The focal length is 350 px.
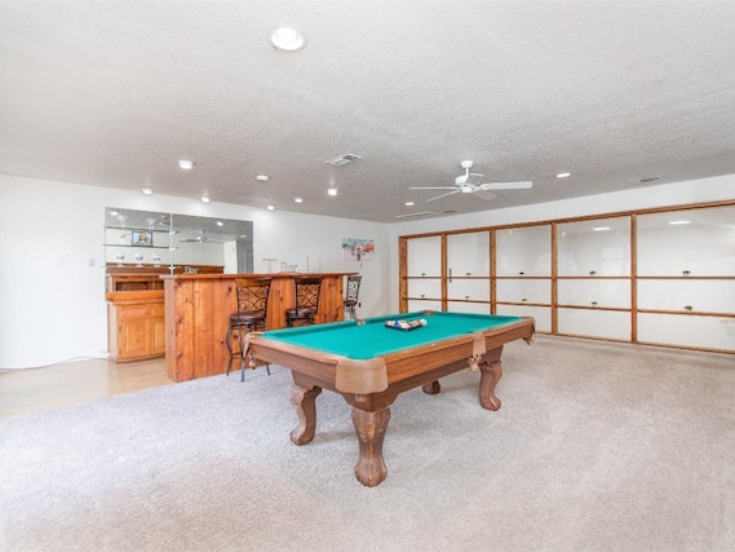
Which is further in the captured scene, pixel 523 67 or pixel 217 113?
pixel 217 113

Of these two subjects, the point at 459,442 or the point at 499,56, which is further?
the point at 459,442

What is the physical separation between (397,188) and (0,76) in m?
4.07

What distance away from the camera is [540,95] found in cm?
256

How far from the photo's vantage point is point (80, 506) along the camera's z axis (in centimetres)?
183

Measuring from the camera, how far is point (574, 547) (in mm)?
1554

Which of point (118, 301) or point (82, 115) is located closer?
point (82, 115)

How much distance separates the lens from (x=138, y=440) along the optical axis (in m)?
2.54

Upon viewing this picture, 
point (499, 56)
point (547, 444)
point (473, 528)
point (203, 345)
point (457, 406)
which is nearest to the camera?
point (473, 528)

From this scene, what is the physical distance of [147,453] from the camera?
2362 mm

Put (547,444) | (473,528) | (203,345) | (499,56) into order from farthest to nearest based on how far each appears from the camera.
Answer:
(203,345)
(547,444)
(499,56)
(473,528)

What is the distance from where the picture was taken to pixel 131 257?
5279 mm

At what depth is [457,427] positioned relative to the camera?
8.97ft

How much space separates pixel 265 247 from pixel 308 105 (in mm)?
4486

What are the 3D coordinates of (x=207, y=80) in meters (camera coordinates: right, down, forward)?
(-1.05, -1.28, 2.30)

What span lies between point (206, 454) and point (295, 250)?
17.2 ft

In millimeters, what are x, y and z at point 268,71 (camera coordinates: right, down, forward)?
(-622, -1276, 2197)

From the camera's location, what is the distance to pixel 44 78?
7.31ft

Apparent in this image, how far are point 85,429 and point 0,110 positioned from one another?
8.24ft

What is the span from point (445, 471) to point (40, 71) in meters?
3.49

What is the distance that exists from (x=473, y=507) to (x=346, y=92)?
8.67ft

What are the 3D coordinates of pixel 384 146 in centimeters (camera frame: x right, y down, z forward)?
(17, -129, 351)

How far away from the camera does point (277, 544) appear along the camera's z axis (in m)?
1.57
